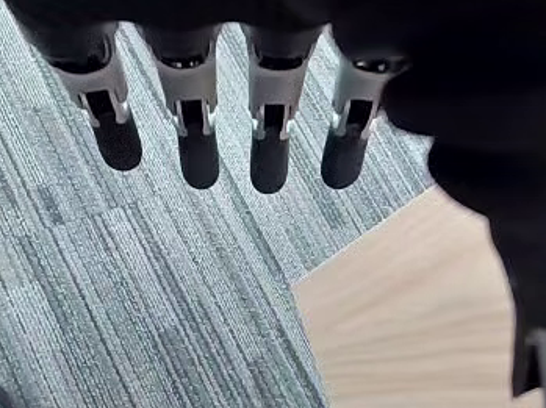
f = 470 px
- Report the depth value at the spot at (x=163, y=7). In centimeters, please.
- 7cm
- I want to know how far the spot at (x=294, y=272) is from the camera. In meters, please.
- 0.60m
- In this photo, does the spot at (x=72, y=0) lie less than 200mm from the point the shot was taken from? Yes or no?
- Yes
